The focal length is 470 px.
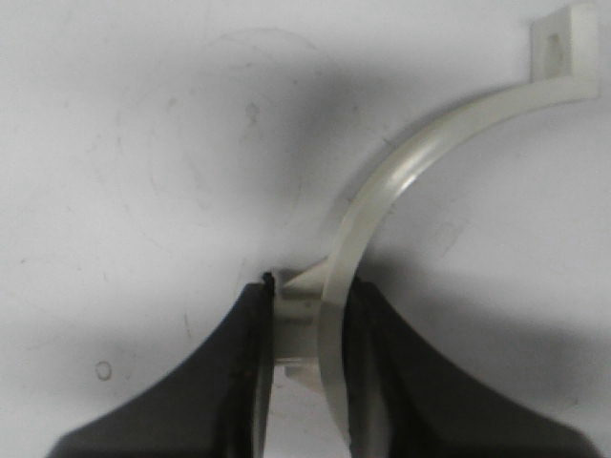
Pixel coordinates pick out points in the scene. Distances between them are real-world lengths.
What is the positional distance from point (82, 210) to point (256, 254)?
1.89 inches

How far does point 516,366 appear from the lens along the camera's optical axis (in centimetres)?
12.7

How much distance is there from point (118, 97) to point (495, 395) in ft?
0.356

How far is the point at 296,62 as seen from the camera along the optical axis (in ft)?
0.391

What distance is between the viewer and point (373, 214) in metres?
0.115

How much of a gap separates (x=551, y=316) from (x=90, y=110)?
0.133 metres

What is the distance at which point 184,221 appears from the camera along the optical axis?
125 mm

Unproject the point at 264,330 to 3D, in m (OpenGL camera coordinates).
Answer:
(-0.009, -0.027, -0.103)

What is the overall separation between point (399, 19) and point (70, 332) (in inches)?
4.76

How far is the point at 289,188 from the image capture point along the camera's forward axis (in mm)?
123

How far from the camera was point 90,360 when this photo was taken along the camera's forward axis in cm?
13.1

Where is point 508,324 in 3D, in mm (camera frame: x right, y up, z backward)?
(54, -31, -126)

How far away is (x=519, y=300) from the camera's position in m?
0.125

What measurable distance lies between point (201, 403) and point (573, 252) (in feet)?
0.335

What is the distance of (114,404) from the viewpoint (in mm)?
133

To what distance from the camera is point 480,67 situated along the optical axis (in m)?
0.118

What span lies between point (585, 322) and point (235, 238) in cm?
9.6

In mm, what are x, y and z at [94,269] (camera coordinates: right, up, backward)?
(-57, -17, -128)

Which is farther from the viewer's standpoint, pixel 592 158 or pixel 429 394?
pixel 592 158

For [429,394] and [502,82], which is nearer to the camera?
[429,394]
